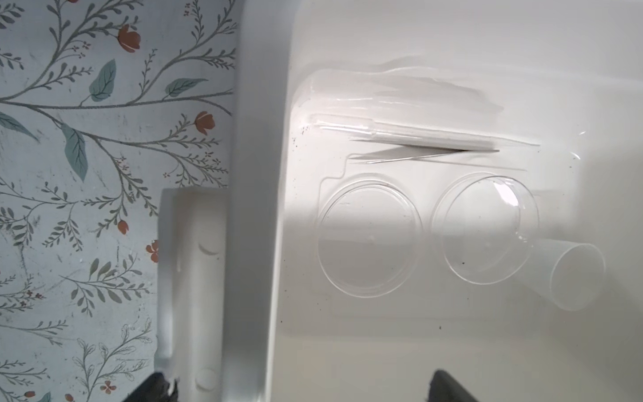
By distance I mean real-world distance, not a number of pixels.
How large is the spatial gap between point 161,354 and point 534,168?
0.967 feet

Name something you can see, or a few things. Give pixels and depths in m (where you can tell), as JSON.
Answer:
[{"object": "table", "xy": [9, 182], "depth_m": 0.209}, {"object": "vessel", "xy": [572, 274]}, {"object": "clear pipette", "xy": [400, 129]}, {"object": "bin", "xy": [246, 137]}, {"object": "tweezers", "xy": [458, 152], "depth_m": 0.247}]

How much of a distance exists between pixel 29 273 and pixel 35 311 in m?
0.031

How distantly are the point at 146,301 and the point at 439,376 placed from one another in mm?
239

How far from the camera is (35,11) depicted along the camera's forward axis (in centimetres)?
20.2

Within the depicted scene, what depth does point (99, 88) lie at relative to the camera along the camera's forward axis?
0.708 ft

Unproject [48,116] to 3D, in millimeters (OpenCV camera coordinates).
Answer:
(-204, -59, 210)

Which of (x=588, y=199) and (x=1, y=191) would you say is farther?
(x=588, y=199)

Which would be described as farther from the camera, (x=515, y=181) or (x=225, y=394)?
(x=515, y=181)

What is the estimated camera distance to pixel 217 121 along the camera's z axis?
23.5 cm

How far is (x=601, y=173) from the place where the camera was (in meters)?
0.262

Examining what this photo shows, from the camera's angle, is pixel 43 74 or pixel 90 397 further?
pixel 90 397

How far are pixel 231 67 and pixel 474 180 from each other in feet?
0.694

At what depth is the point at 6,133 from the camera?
0.675 ft

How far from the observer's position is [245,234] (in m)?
0.083

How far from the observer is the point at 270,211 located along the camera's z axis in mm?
83

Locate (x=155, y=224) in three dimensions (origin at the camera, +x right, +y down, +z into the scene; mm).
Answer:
(-137, 18, 234)

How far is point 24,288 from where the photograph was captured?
0.219 meters
